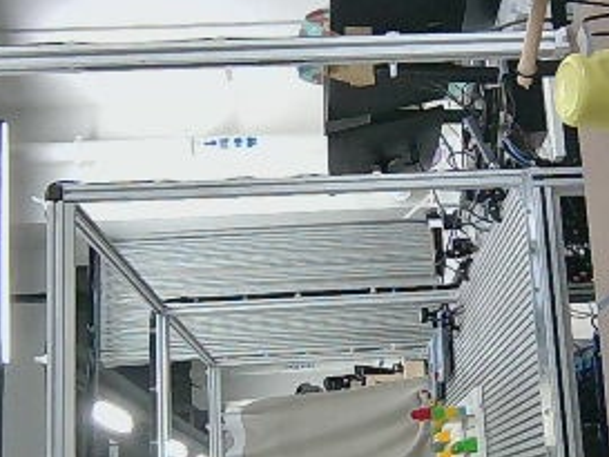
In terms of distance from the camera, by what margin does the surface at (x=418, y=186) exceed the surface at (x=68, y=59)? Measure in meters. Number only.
0.61

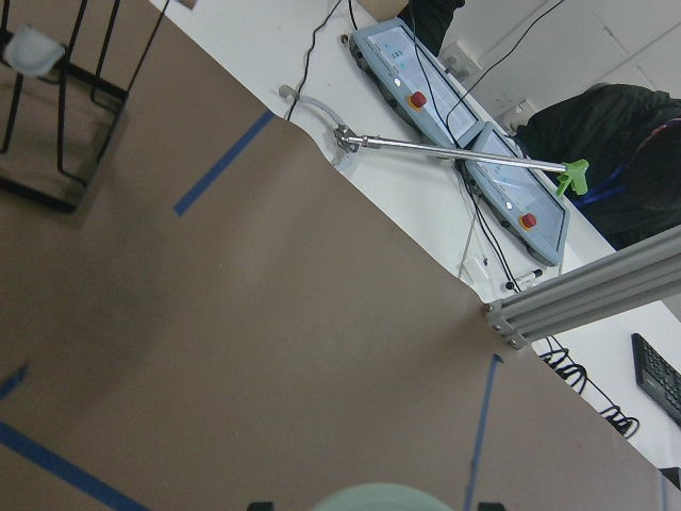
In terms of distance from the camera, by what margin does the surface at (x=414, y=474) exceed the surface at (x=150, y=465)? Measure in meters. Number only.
0.14

